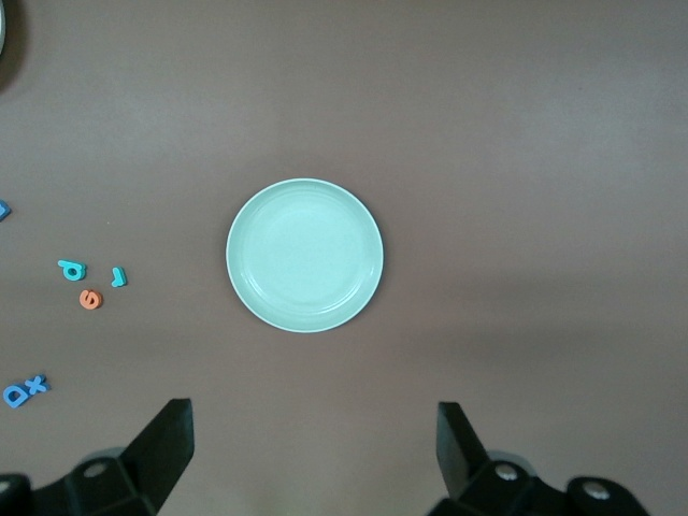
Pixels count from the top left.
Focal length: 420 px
[request] How far must I push the gripper forward so the fingertips line up with the green plate at (304,242)? [m] Reply in plain English.
[reply] Roughly 0.390 m.
[request] In which direction and by how much should the end effector translate sideways to align with the green plate at (304,242)? [m] Reply in plain English.
[reply] 0.040 m left to line up with the green plate at (304,242).
[request] How big a vertical shift, in the gripper's frame, aims the gripper at the green plate at (304,242)? [m] Reply in plain English.
[reply] I'd say 0.038 m up.
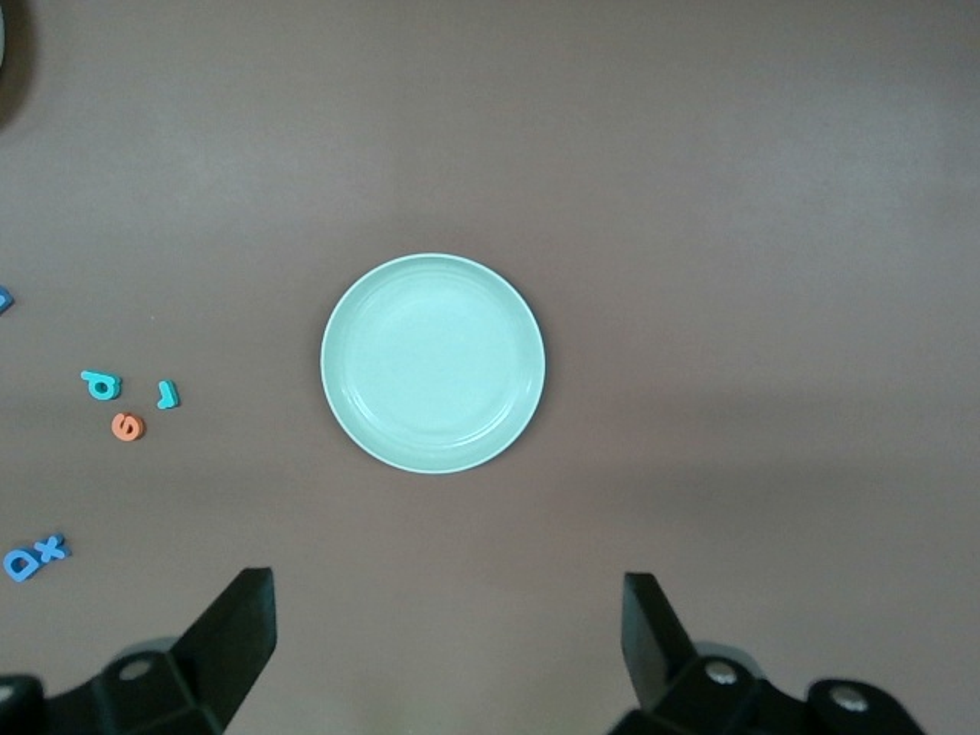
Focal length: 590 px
[request] How far must I push the gripper forward so the fingertips line up with the blue plate at (434,348)? [m] Reply in plain English.
[reply] Roughly 0.388 m.
[request] In which direction and by how much should the end effector translate sideways to align with the blue plate at (434,348)? [m] Reply in plain English.
[reply] 0.040 m left to line up with the blue plate at (434,348).
[request] How big a vertical shift, in the gripper's frame, aims the gripper at the blue plate at (434,348)? [m] Reply in plain English.
[reply] I'd say 0.035 m up.
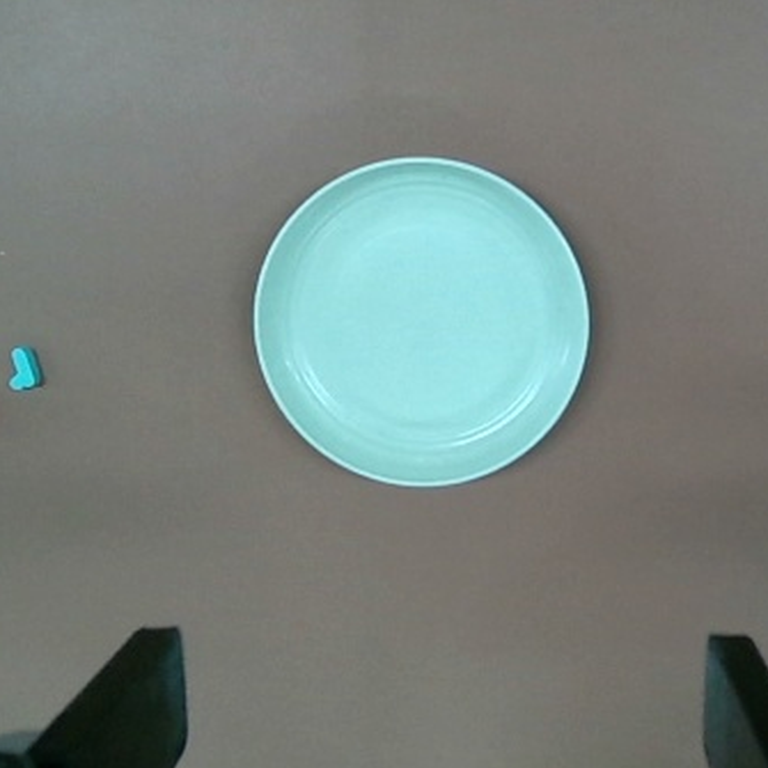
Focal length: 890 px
[request] How far must I push the gripper forward so the fingertips line up with the green plate at (422,299)? [m] Reply in plain English.
[reply] Roughly 0.390 m.
[request] In which direction and by how much should the end effector translate sideways to align with the green plate at (422,299)? [m] Reply in plain English.
[reply] 0.040 m left to line up with the green plate at (422,299).
[request] How big a vertical shift, in the gripper's frame, aims the gripper at the green plate at (422,299)? [m] Reply in plain English.
[reply] I'd say 0.035 m up.
